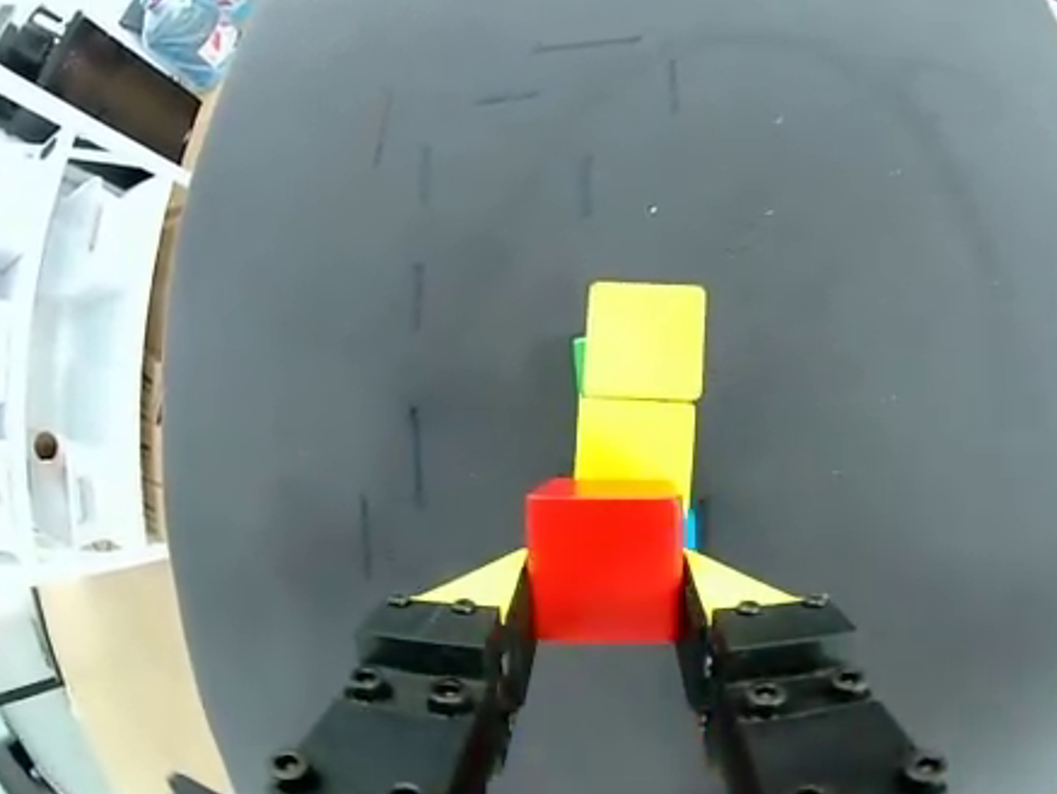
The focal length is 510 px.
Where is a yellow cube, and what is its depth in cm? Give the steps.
Position in the image: (643, 324)
Opposite edges: (588, 338), (704, 344)
Size in the image = sqrt((704 - 588)^2 + (344 - 338)^2) = 116 px
True size: about 3.0 cm
Distance = focal length * true size / size in the image = 510 * 3.0 / 116 = 13.2 cm
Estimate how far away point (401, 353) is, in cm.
23.2
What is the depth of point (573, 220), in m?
0.230
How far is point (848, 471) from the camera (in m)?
0.205
